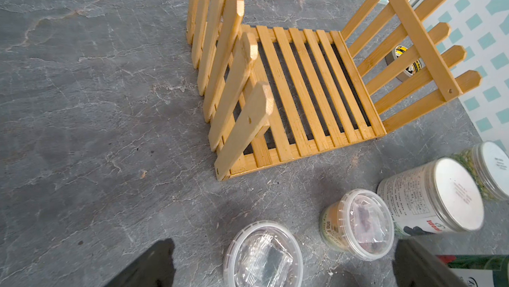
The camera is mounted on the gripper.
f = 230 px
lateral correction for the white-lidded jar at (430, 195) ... right
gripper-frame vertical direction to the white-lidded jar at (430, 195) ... down
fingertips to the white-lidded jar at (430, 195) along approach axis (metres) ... 0.15
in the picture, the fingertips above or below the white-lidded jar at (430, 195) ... below
